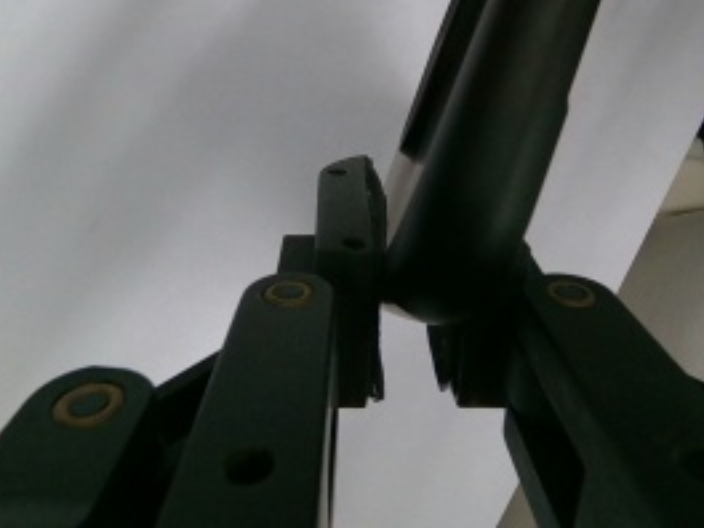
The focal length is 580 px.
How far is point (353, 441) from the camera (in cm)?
21.9
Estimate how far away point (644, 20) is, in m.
0.271
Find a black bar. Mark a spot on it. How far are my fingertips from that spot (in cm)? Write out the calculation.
Where the fingertips would meet: at (409, 218), depth ≈ 11.2 cm
Black bar: at (465, 217), depth ≈ 7.5 cm
Ahead = object depth − fingertip depth = 7.5 − 11.2 = -3.7 cm
Right of the fingertips ≈ 0.4 cm
Down from the fingertips ≈ -0.1 cm
Distance = √(ahead² + right² + down²) = √((-3.7)² + 0.4² + (-0.1)²) = 3.7 cm
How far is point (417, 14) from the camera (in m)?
0.227
